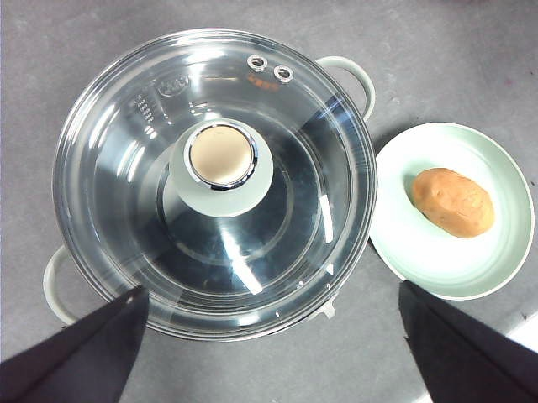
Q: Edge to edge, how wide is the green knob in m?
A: Close to 0.070 m.
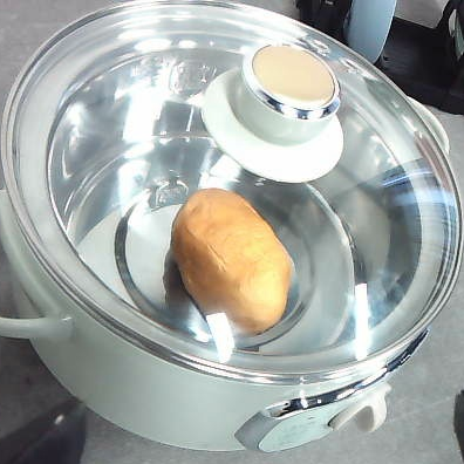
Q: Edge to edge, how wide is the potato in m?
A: Close to 0.066 m.
